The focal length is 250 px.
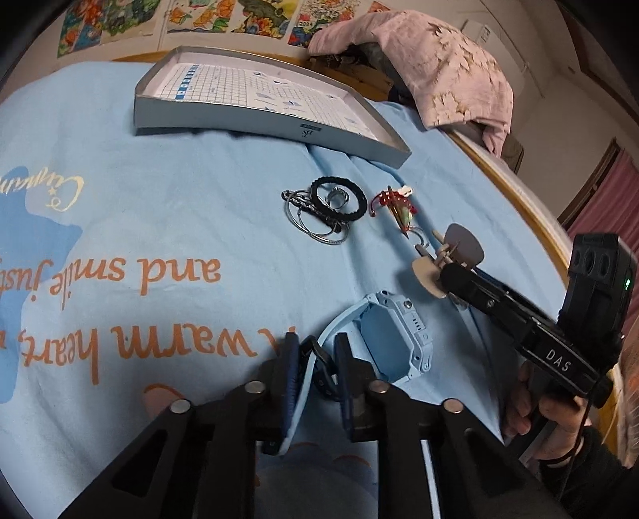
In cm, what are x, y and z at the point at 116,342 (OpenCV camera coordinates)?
(-8.5, 2.7, 7.6)

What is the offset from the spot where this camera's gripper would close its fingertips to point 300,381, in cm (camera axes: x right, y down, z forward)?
(-0.7, 1.0, -3.1)

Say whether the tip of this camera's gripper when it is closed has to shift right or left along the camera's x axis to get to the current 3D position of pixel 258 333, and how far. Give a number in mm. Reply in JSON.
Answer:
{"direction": "left", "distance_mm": 26}

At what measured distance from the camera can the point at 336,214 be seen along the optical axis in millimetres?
187

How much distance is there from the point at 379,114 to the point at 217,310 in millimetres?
410

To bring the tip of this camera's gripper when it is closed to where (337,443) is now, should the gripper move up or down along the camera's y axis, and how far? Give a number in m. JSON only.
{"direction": "down", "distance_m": 0.041}

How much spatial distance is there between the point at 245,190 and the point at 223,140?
0.268 ft

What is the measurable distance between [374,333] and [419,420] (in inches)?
2.79

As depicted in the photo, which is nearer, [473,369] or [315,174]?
[473,369]

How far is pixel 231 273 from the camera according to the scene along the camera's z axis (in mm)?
124

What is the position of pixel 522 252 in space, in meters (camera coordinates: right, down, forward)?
(0.274, -0.034, 0.239)

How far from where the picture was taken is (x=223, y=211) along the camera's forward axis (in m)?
0.15

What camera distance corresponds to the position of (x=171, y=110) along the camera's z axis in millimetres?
157

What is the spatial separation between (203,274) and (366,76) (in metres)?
0.90

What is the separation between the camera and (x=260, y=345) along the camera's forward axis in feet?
0.34

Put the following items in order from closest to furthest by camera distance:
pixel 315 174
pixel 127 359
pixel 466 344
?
pixel 127 359, pixel 466 344, pixel 315 174

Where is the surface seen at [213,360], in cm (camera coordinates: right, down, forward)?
(-4.3, 3.4, 9.3)

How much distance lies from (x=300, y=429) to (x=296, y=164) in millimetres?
219

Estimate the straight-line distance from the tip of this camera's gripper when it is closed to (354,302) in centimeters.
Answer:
3.4

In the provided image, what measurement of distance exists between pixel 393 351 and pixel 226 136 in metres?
0.24

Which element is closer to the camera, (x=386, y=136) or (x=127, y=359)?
(x=127, y=359)

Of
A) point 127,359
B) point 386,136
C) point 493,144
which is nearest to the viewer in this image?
point 127,359

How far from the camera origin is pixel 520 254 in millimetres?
235

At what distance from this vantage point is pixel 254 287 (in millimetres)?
125

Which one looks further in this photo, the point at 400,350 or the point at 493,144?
the point at 493,144

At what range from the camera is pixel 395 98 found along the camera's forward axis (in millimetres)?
526

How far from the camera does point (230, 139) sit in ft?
0.68
